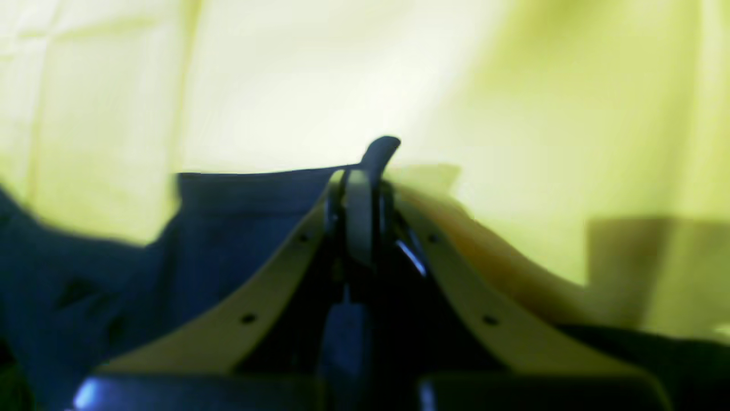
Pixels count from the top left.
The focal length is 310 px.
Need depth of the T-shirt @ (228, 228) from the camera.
roughly 15.4 centimeters
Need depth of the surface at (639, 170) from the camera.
roughly 10.2 centimeters
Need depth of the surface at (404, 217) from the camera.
roughly 9.3 centimeters
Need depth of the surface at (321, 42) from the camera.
roughly 14.8 centimeters
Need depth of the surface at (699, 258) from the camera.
roughly 9.8 centimeters
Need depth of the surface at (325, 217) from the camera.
roughly 9.3 centimeters
